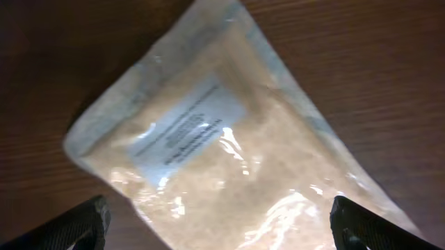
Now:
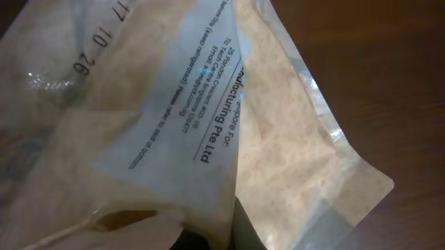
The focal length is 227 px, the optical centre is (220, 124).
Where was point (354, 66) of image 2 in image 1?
out of view
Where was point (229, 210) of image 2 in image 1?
on the gripper
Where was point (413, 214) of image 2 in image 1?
out of view
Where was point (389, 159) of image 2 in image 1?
out of view
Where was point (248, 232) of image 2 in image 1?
on the gripper
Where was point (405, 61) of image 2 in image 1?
out of view
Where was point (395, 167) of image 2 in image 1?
out of view
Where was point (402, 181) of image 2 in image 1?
out of view
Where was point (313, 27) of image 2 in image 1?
out of view
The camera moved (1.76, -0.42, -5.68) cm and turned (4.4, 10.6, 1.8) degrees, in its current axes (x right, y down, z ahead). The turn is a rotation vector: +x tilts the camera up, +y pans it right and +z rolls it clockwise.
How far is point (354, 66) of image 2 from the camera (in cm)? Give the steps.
Same point in image 1: out of view, so can't triangulate
Depth ≈ 23.2 cm
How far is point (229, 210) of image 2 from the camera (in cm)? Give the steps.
Same point in image 1: it moves with the camera, so can't triangulate
Depth ≈ 7.8 cm
